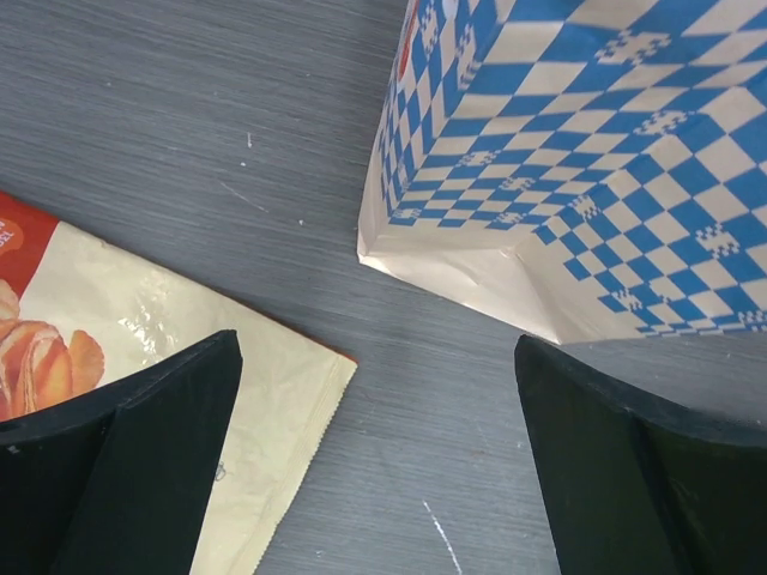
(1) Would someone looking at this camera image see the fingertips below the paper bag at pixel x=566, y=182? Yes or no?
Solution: yes
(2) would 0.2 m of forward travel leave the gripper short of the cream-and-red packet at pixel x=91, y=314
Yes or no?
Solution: no
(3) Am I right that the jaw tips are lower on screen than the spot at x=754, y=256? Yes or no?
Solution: yes
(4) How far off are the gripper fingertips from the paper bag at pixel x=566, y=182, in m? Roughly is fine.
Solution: 0.09 m
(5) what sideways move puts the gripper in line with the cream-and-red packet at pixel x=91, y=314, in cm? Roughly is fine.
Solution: left by 17 cm
